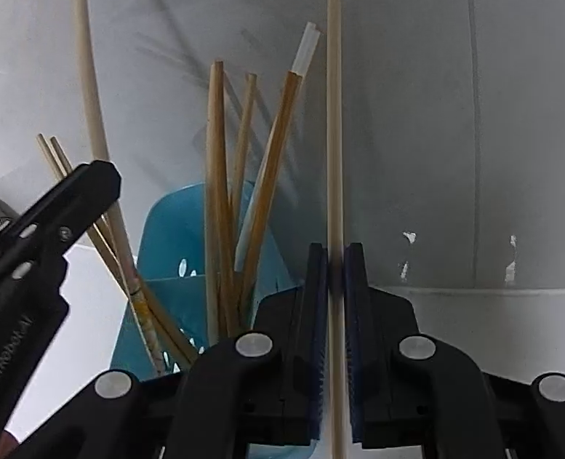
The point at (361, 4) has a depth from the camera of 6.6 inches.
Of the point at (413, 215) and the point at (223, 402), the shallower in depth is the point at (223, 402).
Relative to the camera, the point at (525, 190) sits at a depth of 8.8 inches.
The segment joining the point at (278, 9) and the point at (525, 190) has a length of 6.5 inches.
